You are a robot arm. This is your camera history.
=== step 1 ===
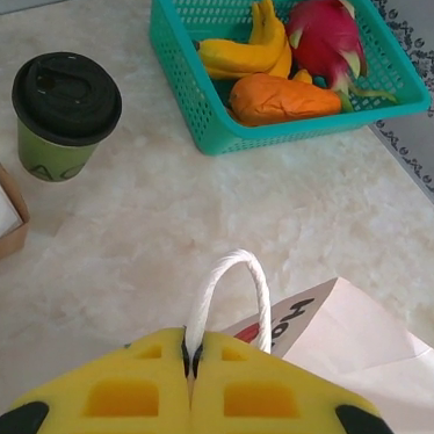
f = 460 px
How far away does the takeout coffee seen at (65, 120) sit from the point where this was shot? ~0.353 meters
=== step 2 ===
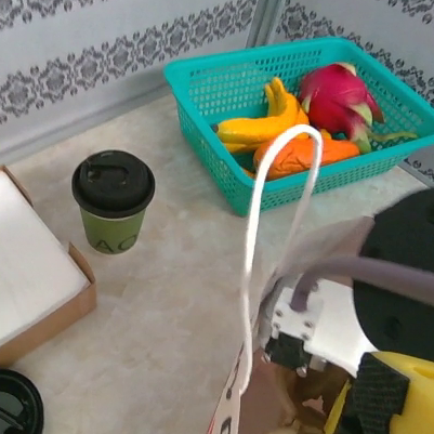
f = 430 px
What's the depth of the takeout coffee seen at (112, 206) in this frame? ~0.433 meters
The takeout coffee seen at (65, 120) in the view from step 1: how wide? ~0.081 meters
